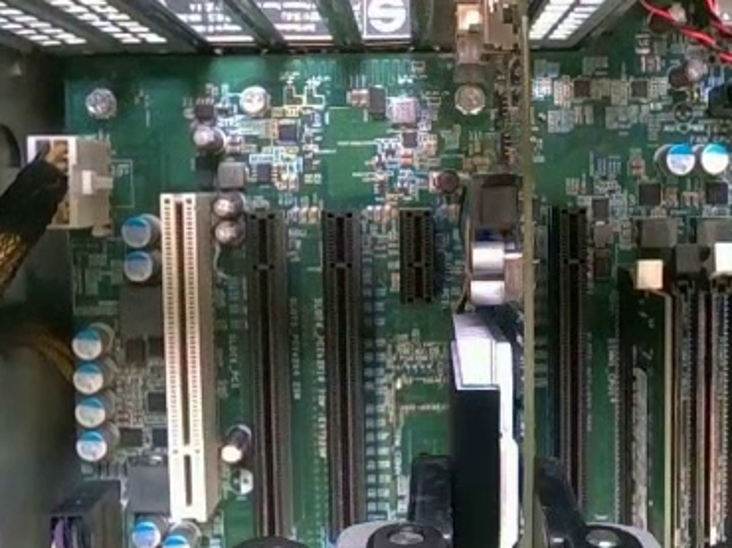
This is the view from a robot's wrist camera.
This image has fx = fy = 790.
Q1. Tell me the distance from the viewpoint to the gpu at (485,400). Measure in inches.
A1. Around 5.8 in.

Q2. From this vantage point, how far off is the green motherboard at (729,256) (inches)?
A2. Around 7.5 in.

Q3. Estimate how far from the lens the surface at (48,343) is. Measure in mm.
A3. Around 211 mm.

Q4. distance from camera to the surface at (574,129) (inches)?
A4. Around 8.1 in.

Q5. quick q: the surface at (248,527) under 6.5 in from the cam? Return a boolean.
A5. False

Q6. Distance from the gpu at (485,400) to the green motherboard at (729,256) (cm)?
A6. Around 8.5 cm.

